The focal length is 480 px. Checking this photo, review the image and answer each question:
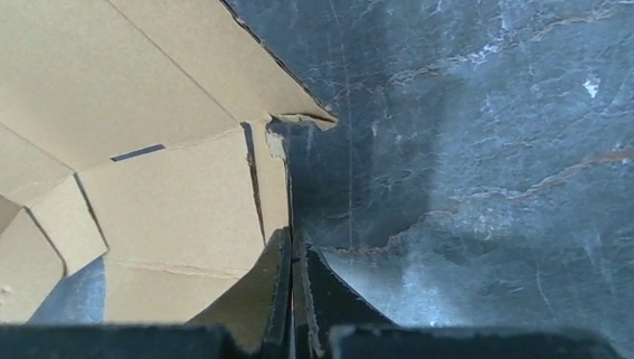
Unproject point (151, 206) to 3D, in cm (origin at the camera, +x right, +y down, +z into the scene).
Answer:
(-8.8, 1.4, 25.1)

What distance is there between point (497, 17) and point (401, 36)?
35 mm

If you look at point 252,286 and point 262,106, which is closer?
point 252,286

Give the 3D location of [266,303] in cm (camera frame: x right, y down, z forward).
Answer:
(-0.9, 2.3, 8.7)

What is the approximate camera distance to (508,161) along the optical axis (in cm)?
15.0

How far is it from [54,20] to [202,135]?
0.072 meters

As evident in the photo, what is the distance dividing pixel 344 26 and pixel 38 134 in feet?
0.560

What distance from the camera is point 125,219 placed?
0.272 metres

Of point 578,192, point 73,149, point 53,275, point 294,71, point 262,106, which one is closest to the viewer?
point 578,192

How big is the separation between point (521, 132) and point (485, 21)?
0.127ft

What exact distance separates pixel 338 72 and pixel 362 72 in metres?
0.013

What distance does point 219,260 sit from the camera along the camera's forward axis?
22.9 centimetres

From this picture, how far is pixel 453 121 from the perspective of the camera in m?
0.163

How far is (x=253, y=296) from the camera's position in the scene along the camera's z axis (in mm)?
91

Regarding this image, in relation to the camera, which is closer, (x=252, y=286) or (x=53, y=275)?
(x=252, y=286)

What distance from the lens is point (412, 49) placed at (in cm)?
17.5

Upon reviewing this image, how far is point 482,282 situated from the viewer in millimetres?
153

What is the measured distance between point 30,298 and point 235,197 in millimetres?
214

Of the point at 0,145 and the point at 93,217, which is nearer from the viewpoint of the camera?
the point at 0,145

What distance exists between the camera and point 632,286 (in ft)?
0.417

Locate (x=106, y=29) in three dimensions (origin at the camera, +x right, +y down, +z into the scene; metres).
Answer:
(-0.070, -0.050, 0.158)

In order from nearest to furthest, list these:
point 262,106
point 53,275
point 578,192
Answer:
point 578,192 → point 262,106 → point 53,275

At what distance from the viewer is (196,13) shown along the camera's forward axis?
13.5 cm
